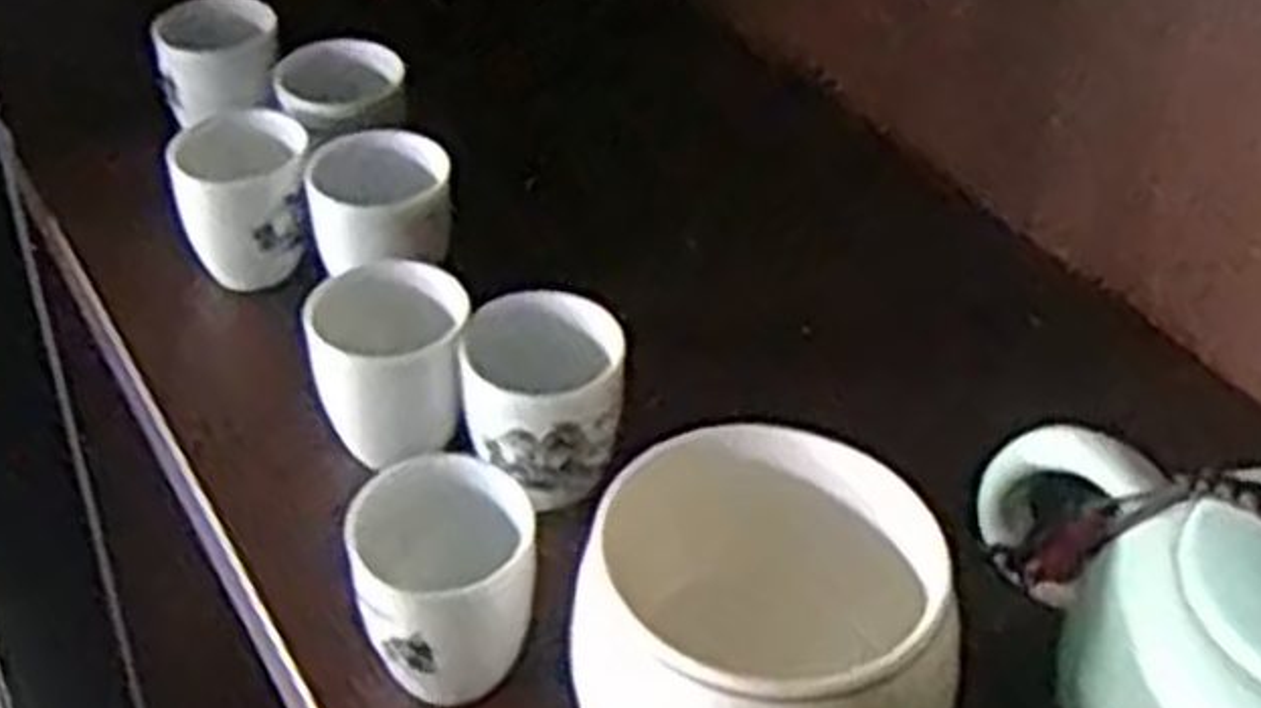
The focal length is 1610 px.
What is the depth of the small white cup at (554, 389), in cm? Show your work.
Endpoints: (542, 290), (542, 513)
Real span: about 5.0 cm
Apparent span = 513 - 290 = 223 px
Distance from the camera = focal length * real span / apparent span = 1610 * 5.0 / 223 = 36.1 cm
